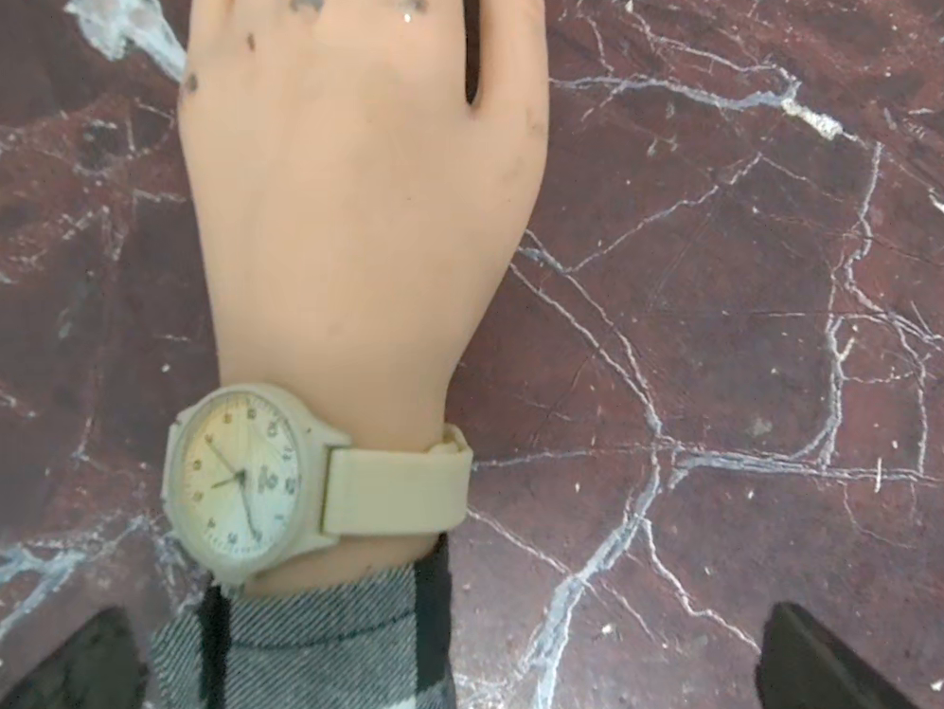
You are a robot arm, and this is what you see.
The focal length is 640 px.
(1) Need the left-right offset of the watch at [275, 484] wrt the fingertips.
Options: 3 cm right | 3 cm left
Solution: 3 cm left
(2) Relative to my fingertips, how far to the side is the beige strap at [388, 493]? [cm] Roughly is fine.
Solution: 1 cm left
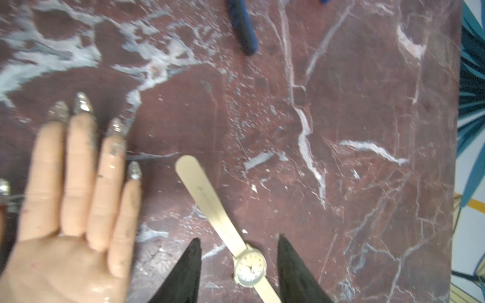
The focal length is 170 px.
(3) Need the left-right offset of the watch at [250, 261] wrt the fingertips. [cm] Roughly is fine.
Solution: 1 cm right
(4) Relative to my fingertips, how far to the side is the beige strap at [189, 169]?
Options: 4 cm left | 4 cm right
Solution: 4 cm left
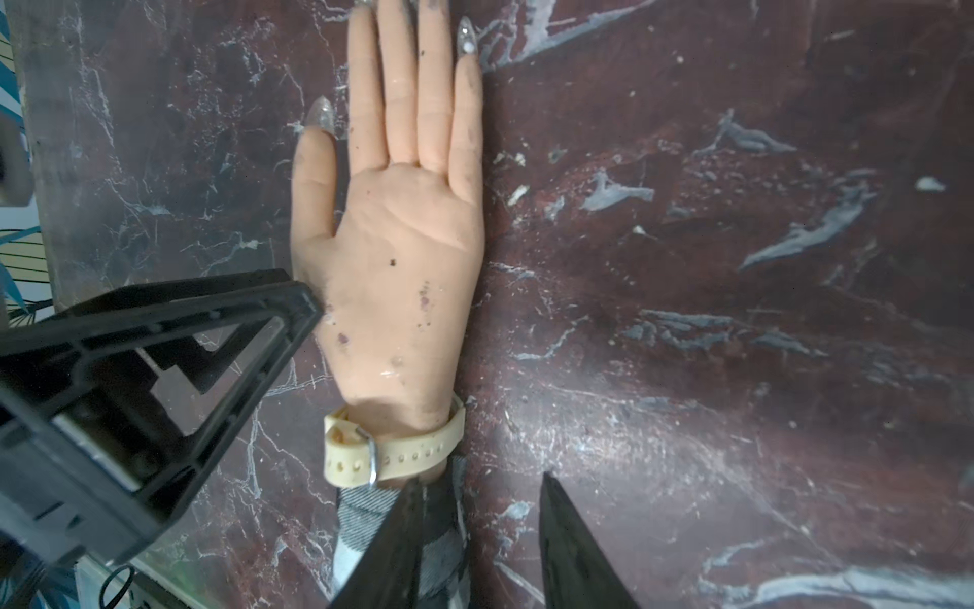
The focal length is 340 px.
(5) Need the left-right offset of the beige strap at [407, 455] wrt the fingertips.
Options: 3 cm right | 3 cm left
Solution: 3 cm left
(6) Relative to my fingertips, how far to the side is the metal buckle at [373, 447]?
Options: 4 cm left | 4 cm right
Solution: 4 cm left
